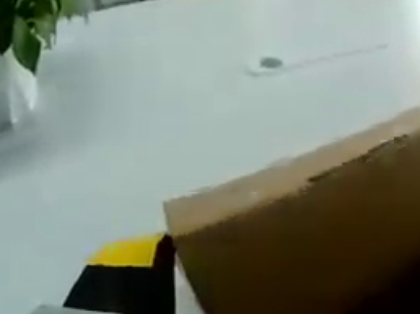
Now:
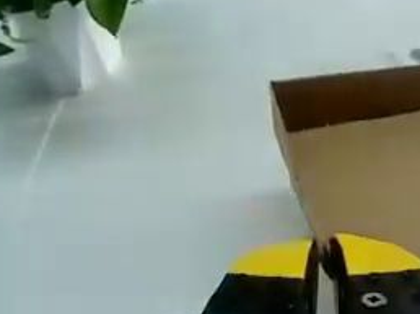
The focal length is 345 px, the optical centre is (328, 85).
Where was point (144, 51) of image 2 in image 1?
[57, 89]
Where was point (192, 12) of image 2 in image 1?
[91, 53]
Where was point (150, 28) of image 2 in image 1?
[59, 70]
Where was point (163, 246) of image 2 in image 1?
[80, 217]
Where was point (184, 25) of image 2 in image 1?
[85, 64]
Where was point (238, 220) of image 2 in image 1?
[128, 193]
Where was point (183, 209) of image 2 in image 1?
[91, 191]
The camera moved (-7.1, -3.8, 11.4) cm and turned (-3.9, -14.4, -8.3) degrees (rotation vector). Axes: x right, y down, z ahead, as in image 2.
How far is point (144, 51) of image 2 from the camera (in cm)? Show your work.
Same point in image 1: (57, 89)
Lens distortion: too large to triangulate
Depth by eye ≈ 45.2 cm
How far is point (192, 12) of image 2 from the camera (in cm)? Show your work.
Same point in image 1: (91, 53)
Lens distortion: too large to triangulate
Depth by eye ≈ 57.3 cm
